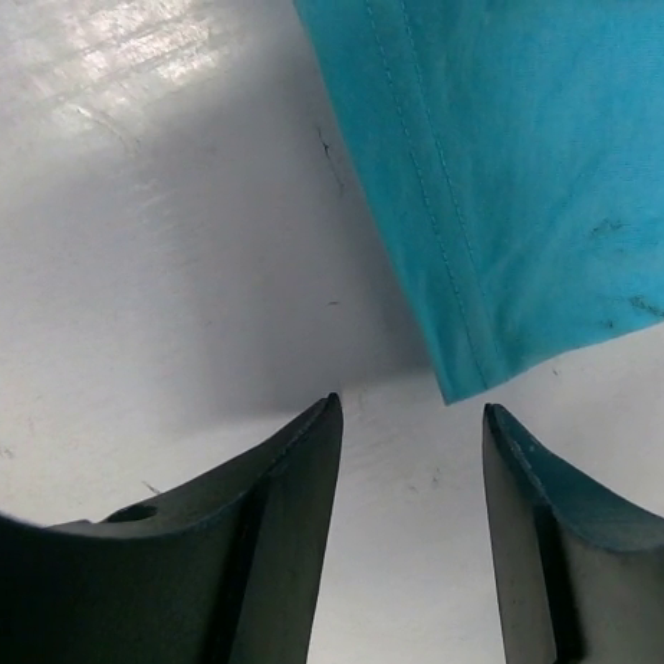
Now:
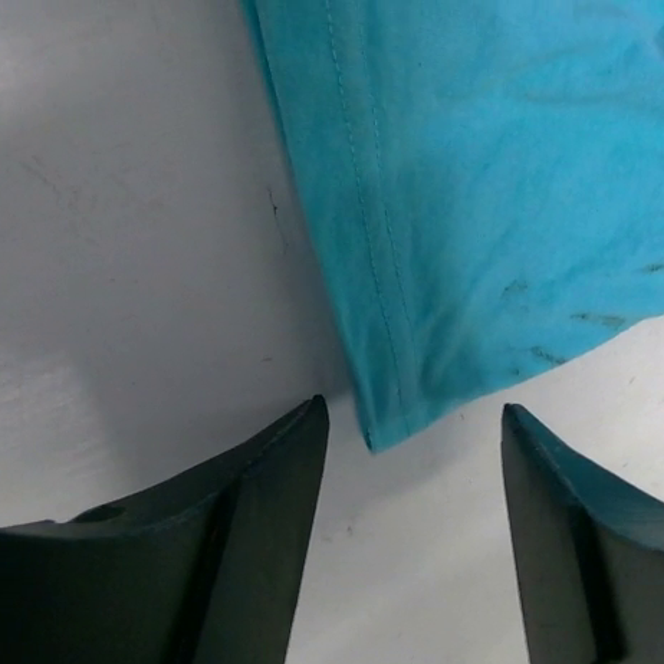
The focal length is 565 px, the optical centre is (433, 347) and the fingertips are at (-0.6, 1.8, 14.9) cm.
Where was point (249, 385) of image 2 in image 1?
[319, 329]
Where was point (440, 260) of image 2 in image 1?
[508, 197]
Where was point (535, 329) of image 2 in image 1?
[634, 276]
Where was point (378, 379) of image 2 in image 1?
[443, 327]
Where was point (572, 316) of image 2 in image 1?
out of view
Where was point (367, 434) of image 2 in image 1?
[439, 383]
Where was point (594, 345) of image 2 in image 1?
out of view
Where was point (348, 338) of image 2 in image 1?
[404, 281]
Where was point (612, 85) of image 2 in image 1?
out of view
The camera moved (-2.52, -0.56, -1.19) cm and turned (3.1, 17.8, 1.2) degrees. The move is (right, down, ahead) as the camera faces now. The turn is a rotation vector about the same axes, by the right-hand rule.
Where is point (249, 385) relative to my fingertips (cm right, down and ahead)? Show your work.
In image 1: (319, 329)
Lens distortion: small
With the camera's turn undone = (319, 329) rotated by (-3.1, -17.8, -1.2) degrees = (117, 364)
Parallax in x = 117 - 249 = -132 px
Pixels from centre = 117 - 433 = -316 px
Depth = (focal length * move right - pixels from centre * move ahead) / parallax = (565 * (-2.52) - (-316) * (-1.19)) / (-132) = (-1423.8 - 376.04) / (-132) = -1799.84 / (-132) = 13.6 cm
Right of the camera = (x - centre x) * depth / focal length = (249 - 433) * 13.6 / 565 = -4.4 cm
Down from the camera = (y - centre y) * depth / focal length = (385 - 347) * 13.6 / 565 = 0.9 cm
Offset = (right, down, depth) - fingertips = (-4.4, 0.9, 13.6) - (-0.6, 1.8, 14.9) = (-3.8, -0.9, -1.3) cm
Between the fingers? maybe
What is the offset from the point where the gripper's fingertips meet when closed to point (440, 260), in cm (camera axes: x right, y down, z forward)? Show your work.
In image 1: (508, 197)
Lens distortion: small
With the camera's turn undone = (508, 197) rotated by (-3.1, -17.8, -1.2) degrees = (328, 229)
Parallax in x = 328 - 440 = -112 px
Pixels from centre = 328 - 433 = -105 px
Depth = (focal length * move right - pixels from centre * move ahead) / parallax = (565 * (-2.52) - (-105) * (-1.19)) / (-112) = (-1423.8 - 124.95) / (-112) = -1548.75 / (-112) = 13.8 cm
Right of the camera = (x - centre x) * depth / focal length = (440 - 433) * 13.8 / 565 = 0.2 cm
Down from the camera = (y - centre y) * depth / focal length = (260 - 347) * 13.8 / 565 = -2.1 cm
Offset = (right, down, depth) - fingertips = (0.2, -2.1, 13.8) - (-0.6, 1.8, 14.9) = (0.8, -3.9, -1.1) cm
Between the fingers? no
